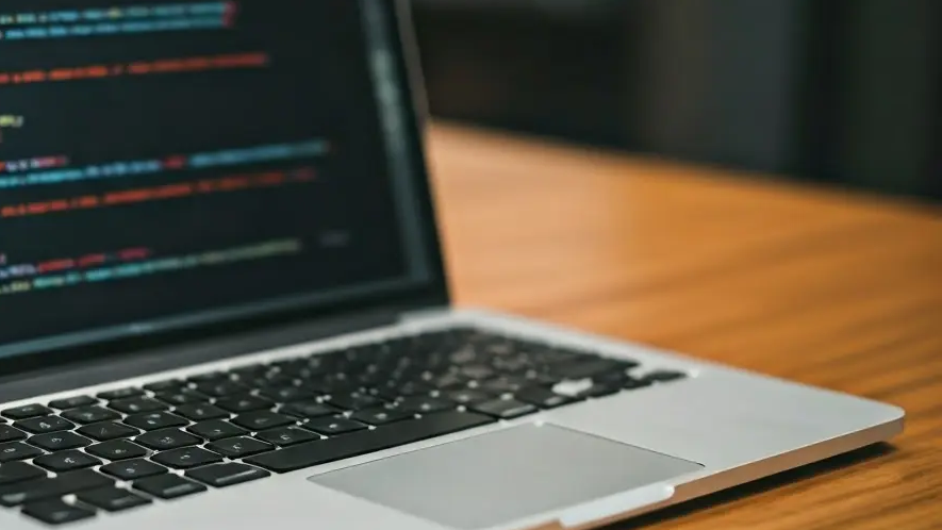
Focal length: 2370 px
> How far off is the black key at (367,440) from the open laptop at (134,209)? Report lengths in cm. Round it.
roughly 17 cm
